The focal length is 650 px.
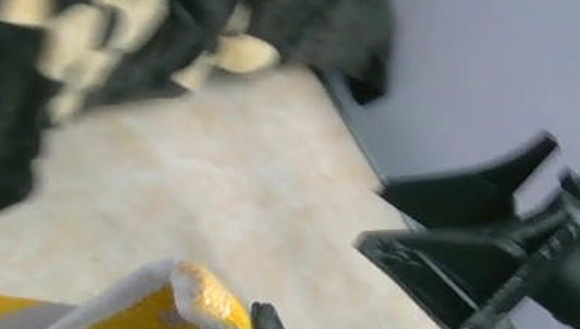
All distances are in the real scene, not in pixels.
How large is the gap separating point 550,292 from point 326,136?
1.453ft

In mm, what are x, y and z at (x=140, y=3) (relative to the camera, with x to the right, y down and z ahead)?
(-114, -120, 499)

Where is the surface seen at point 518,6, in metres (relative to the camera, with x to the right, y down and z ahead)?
(0.251, -0.171, 0.760)

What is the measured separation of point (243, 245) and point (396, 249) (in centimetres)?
27.9

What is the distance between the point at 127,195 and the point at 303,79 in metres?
0.323

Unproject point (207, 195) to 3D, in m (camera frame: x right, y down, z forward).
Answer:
(-0.083, 0.031, 0.639)

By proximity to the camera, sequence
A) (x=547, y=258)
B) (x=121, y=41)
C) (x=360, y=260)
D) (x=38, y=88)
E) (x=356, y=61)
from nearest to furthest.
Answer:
(x=547, y=258) → (x=38, y=88) → (x=121, y=41) → (x=360, y=260) → (x=356, y=61)

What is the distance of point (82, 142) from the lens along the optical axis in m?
0.572

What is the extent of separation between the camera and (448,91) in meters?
0.833

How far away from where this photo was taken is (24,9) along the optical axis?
413mm

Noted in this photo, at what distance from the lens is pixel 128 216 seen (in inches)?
22.37

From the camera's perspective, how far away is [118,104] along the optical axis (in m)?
0.618

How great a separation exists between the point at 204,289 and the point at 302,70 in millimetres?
720

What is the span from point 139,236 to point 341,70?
368 millimetres

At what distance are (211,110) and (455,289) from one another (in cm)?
38.9

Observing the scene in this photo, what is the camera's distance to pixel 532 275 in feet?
1.162

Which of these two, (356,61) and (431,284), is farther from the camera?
(356,61)

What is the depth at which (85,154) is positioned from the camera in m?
0.569

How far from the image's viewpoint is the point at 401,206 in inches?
18.89

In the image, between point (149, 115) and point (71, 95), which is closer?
point (71, 95)

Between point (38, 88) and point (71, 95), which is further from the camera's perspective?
point (71, 95)

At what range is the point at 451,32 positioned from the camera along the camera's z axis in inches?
32.01

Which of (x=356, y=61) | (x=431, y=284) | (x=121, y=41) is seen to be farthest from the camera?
(x=356, y=61)
